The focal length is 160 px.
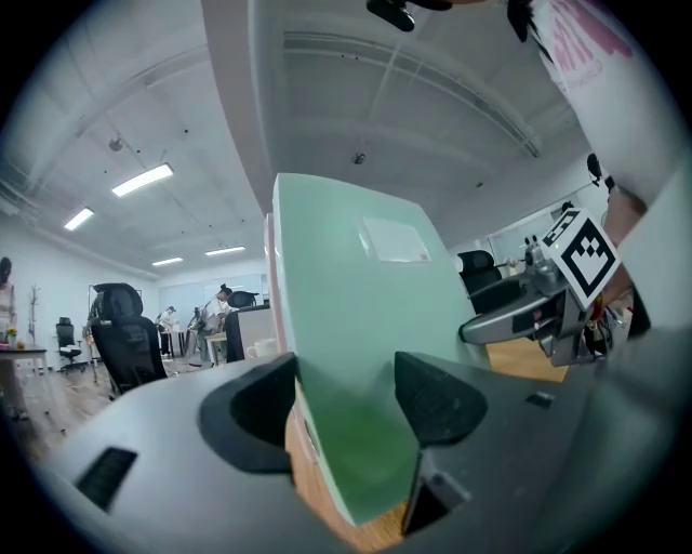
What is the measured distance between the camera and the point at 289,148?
2.270 m

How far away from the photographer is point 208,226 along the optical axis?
3.590 m

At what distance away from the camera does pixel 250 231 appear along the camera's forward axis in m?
4.342

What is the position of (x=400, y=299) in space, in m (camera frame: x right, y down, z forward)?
(0.041, 0.019, 0.122)

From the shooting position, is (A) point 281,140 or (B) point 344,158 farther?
(B) point 344,158

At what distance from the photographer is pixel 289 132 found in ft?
6.484

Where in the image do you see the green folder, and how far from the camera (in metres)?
(346, 280), 0.112 metres

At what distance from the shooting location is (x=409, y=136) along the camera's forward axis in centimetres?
233.5

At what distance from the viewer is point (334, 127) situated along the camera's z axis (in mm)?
2034

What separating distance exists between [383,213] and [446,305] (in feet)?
0.352

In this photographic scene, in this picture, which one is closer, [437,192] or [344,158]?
[344,158]

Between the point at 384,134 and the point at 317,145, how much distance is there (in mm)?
1176

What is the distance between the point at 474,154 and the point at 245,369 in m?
4.823

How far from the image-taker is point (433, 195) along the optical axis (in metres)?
4.135

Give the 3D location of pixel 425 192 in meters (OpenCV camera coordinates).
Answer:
(2.169, -2.293, 3.995)

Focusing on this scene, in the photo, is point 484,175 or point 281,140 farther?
point 484,175

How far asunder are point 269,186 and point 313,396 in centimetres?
176.9

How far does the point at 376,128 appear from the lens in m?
2.136
